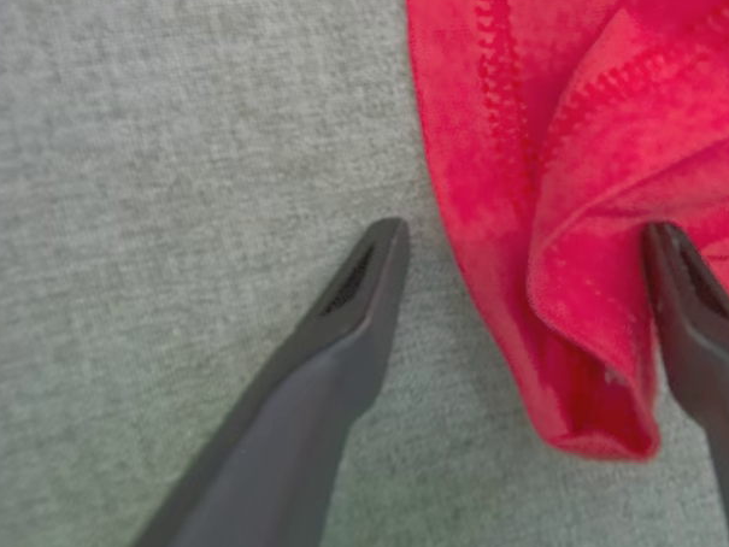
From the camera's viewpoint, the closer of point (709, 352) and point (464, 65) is point (709, 352).
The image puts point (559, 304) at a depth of nine centimetres.
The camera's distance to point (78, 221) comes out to ten centimetres.
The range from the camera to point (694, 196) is nine centimetres.
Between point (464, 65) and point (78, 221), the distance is six centimetres.
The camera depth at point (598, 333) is nine centimetres.
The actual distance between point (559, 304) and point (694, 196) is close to three centimetres.
